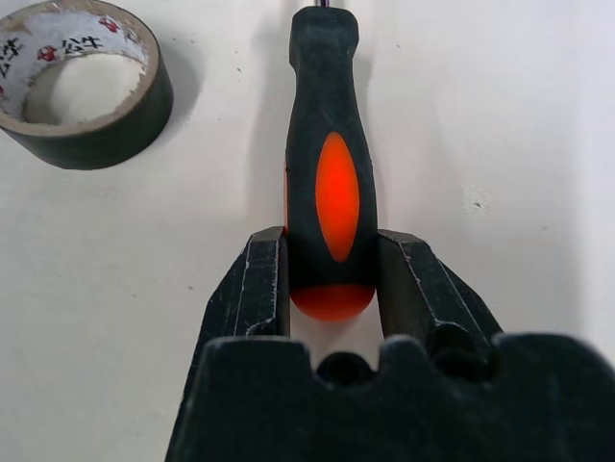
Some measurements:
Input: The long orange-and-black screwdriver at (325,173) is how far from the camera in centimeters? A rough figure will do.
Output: 10 centimetres
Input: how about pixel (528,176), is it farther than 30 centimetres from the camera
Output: no
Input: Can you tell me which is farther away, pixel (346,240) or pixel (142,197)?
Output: pixel (142,197)
